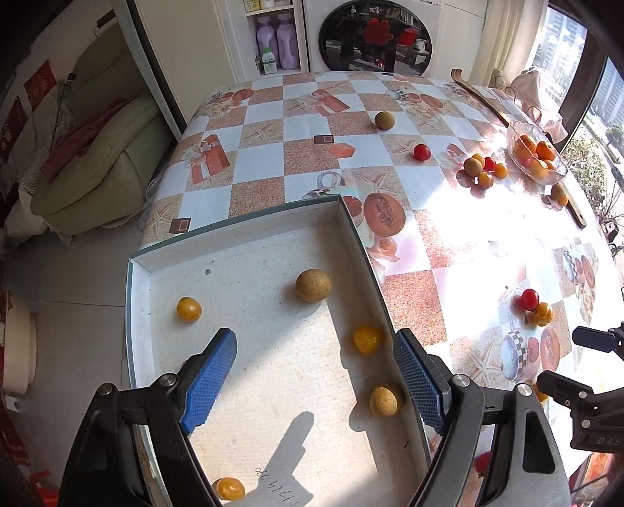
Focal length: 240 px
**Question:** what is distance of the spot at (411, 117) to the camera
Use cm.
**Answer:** The camera is 30.1 cm from the spot at (411, 117).

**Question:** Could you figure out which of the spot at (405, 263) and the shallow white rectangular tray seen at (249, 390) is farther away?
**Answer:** The spot at (405, 263) is further away.

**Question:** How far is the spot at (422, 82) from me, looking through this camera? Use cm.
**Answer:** 36.2 cm or so.

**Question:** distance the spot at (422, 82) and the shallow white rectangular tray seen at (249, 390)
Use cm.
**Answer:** About 59.6 cm, straight-line.

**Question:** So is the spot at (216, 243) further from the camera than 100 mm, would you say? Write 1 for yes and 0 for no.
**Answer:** 1

